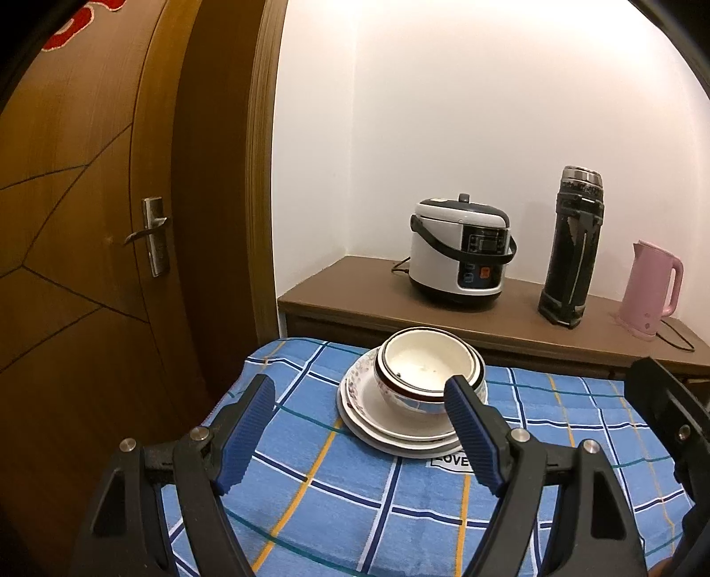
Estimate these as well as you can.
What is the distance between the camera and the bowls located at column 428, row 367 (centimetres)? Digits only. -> 34.1
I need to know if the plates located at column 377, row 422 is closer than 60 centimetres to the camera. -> yes
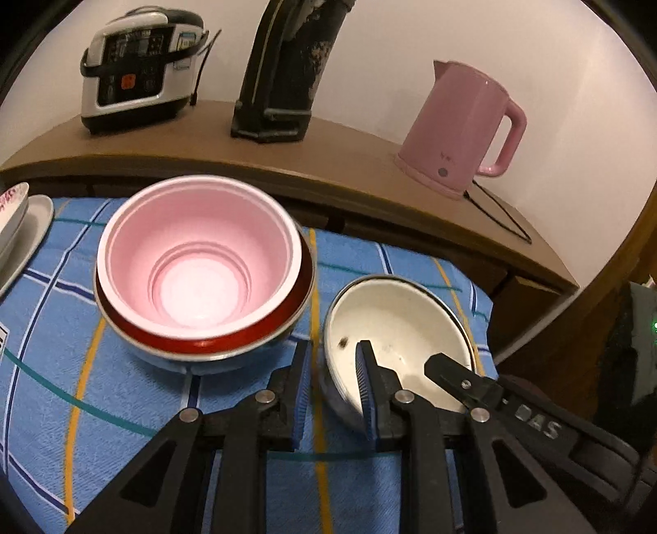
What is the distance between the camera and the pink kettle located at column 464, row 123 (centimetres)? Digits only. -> 29.4
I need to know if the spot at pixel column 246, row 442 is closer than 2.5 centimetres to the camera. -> no
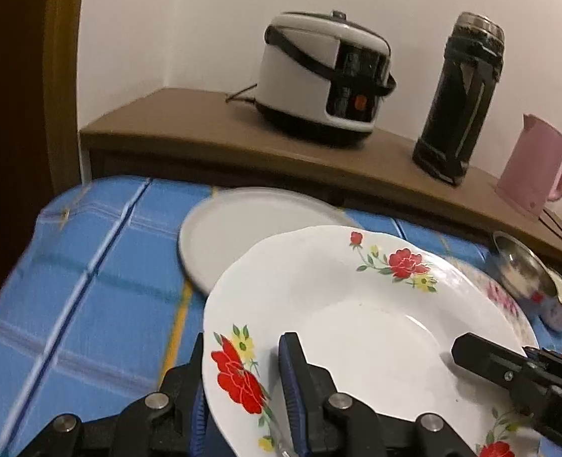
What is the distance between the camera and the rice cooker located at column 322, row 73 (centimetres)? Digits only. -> 39.0
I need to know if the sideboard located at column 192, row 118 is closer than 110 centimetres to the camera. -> yes
